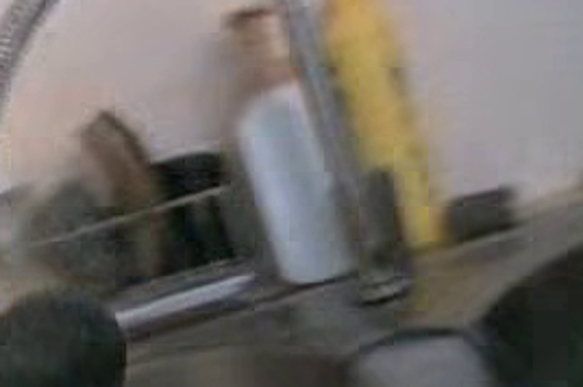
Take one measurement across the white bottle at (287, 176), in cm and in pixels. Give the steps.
Real span ≈ 18.2 cm
Opposite edges: (235, 13), (321, 280)
Apparent span = sqrt((321 - 235)^2 + (280 - 13)^2) = 281 px
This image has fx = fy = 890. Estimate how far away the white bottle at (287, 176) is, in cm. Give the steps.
Distance from the camera = focal length * real span / apparent span = 890 * 18.2 / 281 = 57.6 cm
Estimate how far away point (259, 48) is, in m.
0.57
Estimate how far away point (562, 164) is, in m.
0.64
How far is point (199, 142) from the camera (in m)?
0.62
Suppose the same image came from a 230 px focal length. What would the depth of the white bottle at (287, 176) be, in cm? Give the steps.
Distance from the camera = focal length * real span / apparent span = 230 * 18.2 / 281 = 14.9 cm
